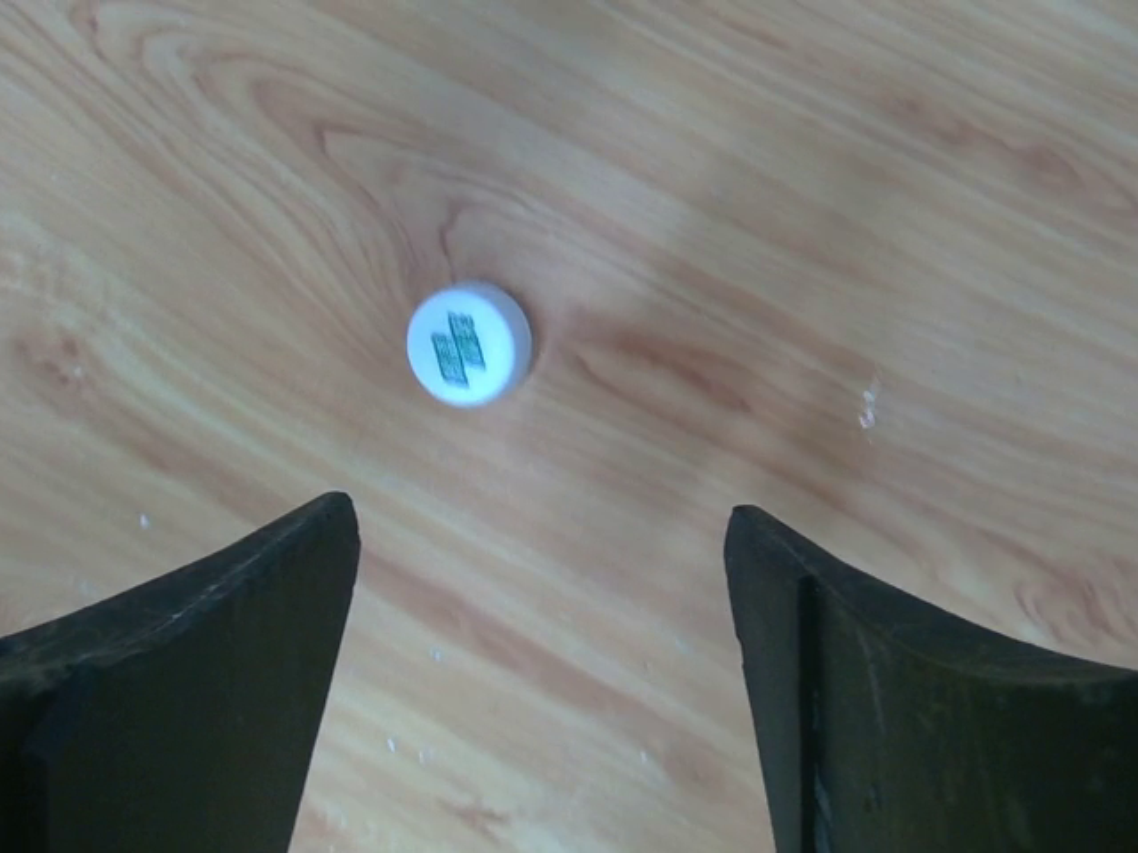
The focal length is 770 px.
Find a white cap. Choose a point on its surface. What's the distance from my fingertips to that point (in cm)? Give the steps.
Where the fingertips would meet: pixel (537, 514), depth ~ 14.9 cm
White cap: pixel (468, 327), depth ~ 18.7 cm
Ahead = object depth - fingertip depth = 18.7 - 14.9 = 3.8 cm
Right of the fingertips ~ -1.8 cm
Down from the fingertips ~ -4.1 cm
Distance = sqrt(ahead**2 + right**2 + down**2) = sqrt(3.8**2 + (-1.8)**2 + (-4.1)**2) = 5.9 cm
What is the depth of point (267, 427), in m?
0.22
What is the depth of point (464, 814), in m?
0.25
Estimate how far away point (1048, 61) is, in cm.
15.4
